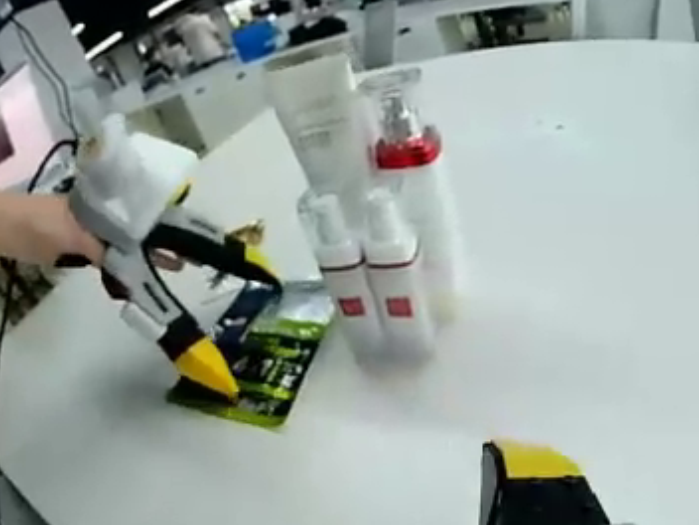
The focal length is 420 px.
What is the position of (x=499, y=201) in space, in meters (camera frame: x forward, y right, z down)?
(0.397, 0.151, -0.058)

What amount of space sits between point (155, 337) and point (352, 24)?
269.2cm

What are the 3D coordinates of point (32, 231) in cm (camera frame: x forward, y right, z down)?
(23.7, -22.2, -2.3)

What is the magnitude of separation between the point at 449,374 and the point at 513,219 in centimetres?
17.7

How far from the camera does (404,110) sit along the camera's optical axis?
22.8cm

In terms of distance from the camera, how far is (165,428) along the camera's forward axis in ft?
0.91

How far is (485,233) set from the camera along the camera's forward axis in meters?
0.36

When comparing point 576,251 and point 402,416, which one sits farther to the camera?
point 576,251

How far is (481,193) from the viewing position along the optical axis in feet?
1.38

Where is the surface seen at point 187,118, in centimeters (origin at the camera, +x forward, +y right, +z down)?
(349.8, -143.0, -134.5)

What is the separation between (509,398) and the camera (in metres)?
0.23

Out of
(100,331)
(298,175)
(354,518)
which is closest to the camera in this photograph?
(354,518)

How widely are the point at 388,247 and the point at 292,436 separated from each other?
0.432ft

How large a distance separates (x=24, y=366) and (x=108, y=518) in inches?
12.17

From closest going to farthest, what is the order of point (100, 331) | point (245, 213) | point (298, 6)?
point (100, 331)
point (245, 213)
point (298, 6)

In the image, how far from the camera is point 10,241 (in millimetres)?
231

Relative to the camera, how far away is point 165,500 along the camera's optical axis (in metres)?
0.22

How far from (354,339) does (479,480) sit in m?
0.12

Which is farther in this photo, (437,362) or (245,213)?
(245,213)

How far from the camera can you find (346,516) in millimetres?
197

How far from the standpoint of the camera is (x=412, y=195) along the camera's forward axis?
0.24 meters

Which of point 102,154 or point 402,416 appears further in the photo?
point 402,416

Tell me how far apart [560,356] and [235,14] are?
5.80 m
